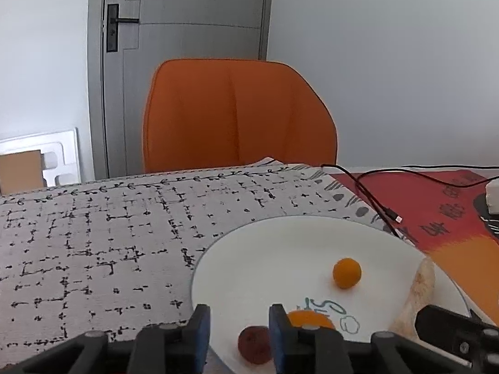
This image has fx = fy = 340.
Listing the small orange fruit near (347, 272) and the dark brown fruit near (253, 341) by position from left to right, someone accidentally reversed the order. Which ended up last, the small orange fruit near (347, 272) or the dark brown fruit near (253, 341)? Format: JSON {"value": "the dark brown fruit"}
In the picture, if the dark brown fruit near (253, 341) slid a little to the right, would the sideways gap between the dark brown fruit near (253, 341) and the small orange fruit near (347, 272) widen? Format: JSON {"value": "no"}
